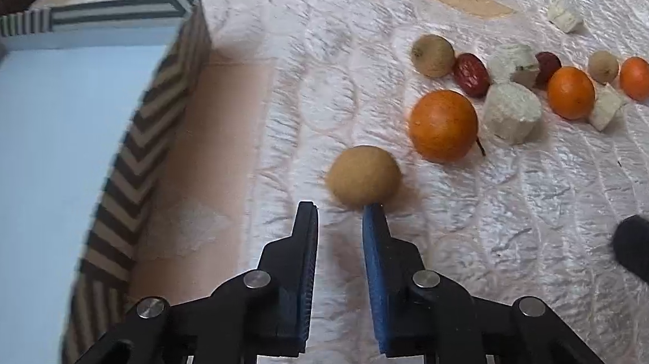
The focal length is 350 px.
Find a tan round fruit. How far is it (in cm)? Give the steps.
Location: (365, 174)
Opposite edges: (326, 184), (398, 167)
Size in the image = sqrt((398 - 326)^2 + (184 - 167)^2) = 74 px
Physical size ≈ 2.9 cm
Distance from the camera = focal length * physical size / size in the image = 350 * 2.9 / 74 = 13.7 cm
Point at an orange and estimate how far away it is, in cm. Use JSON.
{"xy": [569, 90], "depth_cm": 16.8}
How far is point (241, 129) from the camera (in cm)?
16.4
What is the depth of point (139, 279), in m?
0.118
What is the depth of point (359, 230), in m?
0.138
